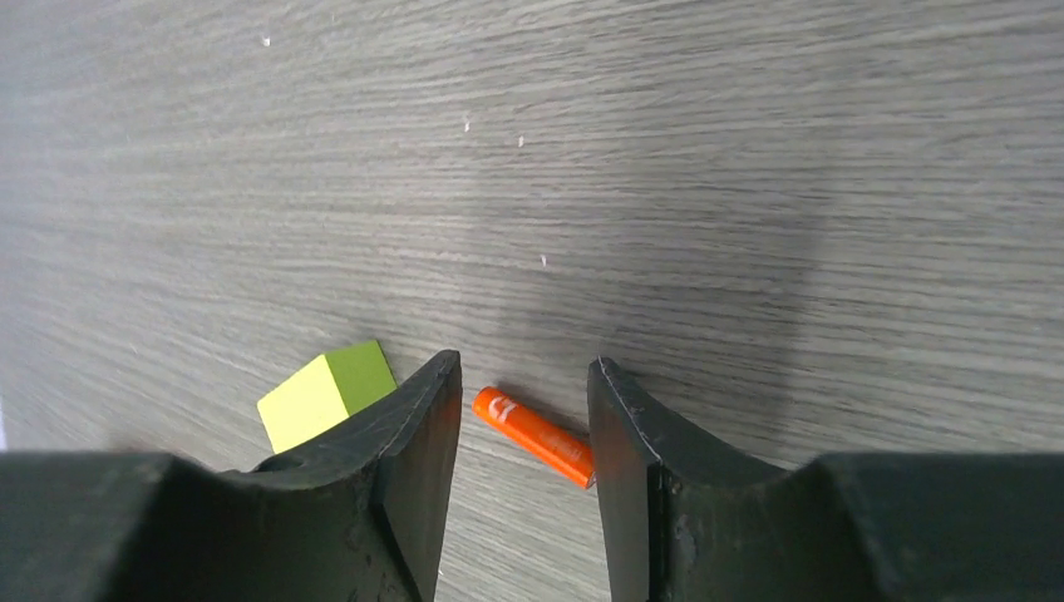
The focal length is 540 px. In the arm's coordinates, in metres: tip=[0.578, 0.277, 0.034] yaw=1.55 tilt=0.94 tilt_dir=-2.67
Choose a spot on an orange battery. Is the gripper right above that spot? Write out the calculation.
Orange battery: at (537, 435)
Spot straight below the gripper: (548, 356)
Offset right in the image ≈ 0.001 m
Offset up in the image ≈ -0.021 m
Image right, in the arm's axes = (cos(yaw), sin(yaw)) = (cos(1.55), sin(1.55)) = (0.021, 1.000)
Image up, in the arm's axes = (-sin(yaw), cos(yaw)) = (-1.000, 0.021)
Move = offset right × image right + offset up × image up = 0.001 × (0.021, 1.000) + (-0.021) × (-1.000, 0.021) = (0.021, 0.001) m
Target = tip + move = (0.578, 0.277) + (0.021, 0.001) = (0.599, 0.278) m
Distance to move = √(0.021² + 0.001²) = 0.021 m
Lined up (within 0.02 m)? 0.021 ≥ 0.02, so no
